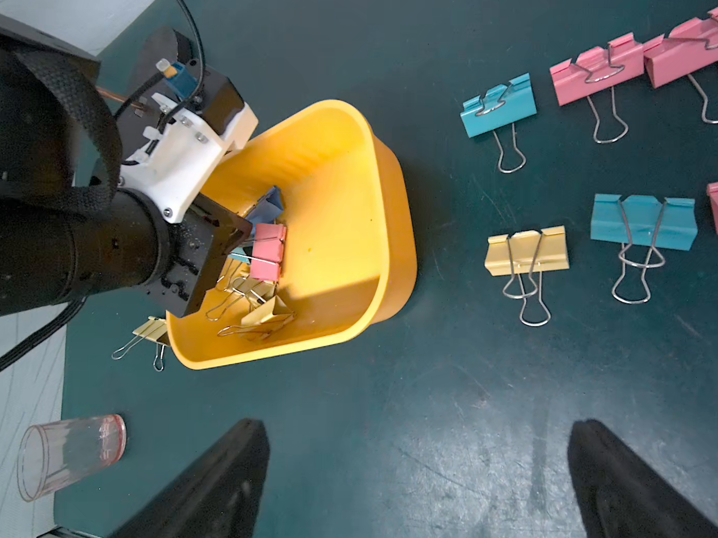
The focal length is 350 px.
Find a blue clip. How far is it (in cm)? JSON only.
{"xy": [491, 111], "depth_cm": 24.8}
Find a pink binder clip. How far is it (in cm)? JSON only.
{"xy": [591, 66], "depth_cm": 22.7}
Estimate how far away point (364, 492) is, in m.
0.27
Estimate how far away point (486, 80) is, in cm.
27.2
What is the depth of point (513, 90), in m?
0.25
